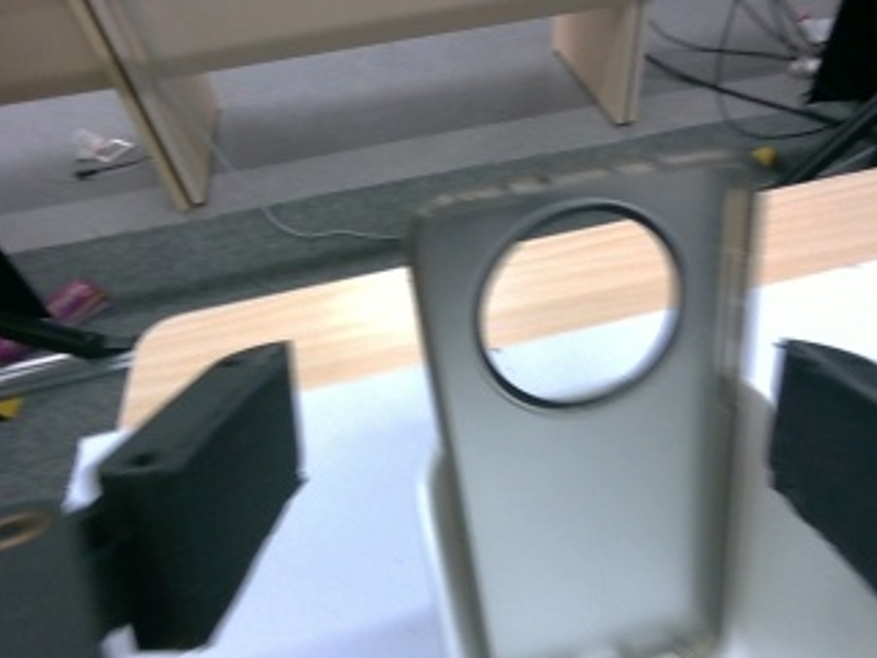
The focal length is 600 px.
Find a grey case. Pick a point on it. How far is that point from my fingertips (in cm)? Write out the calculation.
Where the fingertips would meet: at (540, 363), depth ≈ 11.2 cm
Grey case: at (590, 478), depth ≈ 14.7 cm
Forward = object depth - fingertip depth = 14.7 - 11.2 = 3.5 cm
Right of the fingertips ≈ 1.6 cm
Down from the fingertips ≈ 3.1 cm
Total distance = √(forward² + right² + down²) = √(3.5² + 1.6² + 3.1²) = 4.9 cm
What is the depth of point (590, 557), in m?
0.15
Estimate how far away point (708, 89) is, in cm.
179.9
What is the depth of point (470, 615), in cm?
14.8
